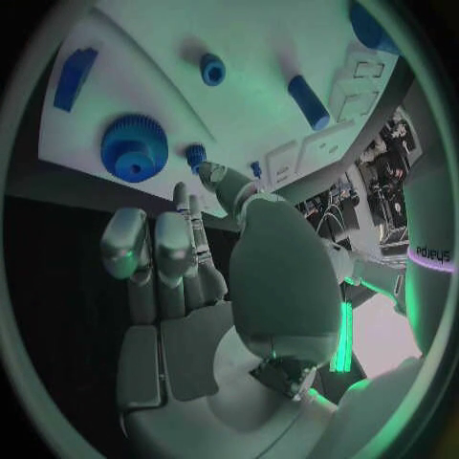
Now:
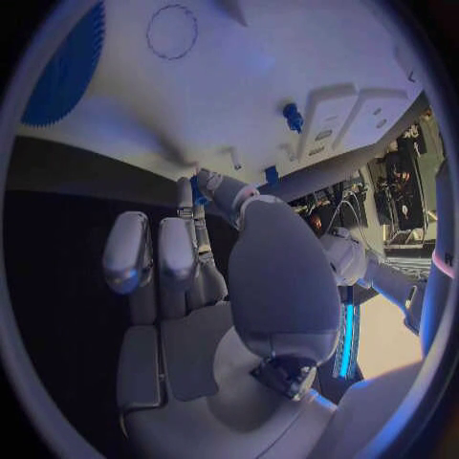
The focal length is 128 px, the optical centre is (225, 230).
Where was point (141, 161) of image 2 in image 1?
[171, 197]
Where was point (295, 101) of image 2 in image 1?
[257, 160]
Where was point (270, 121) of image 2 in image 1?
[243, 172]
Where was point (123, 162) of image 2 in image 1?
[161, 198]
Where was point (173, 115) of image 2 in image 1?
[192, 178]
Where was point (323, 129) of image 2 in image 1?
[281, 167]
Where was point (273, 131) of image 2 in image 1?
[247, 175]
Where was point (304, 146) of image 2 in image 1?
[271, 179]
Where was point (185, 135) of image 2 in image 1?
[197, 185]
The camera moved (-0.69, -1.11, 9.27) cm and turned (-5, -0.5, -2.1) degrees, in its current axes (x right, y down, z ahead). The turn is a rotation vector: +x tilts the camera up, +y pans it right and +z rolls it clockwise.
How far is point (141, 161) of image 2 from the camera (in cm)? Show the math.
Same point in image 1: (171, 197)
Lens distortion: too large to triangulate
Depth by eye ≈ 9.4 cm
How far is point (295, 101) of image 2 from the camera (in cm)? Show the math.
Same point in image 1: (257, 160)
Lens distortion: too large to triangulate
Depth by eye ≈ 7.9 cm
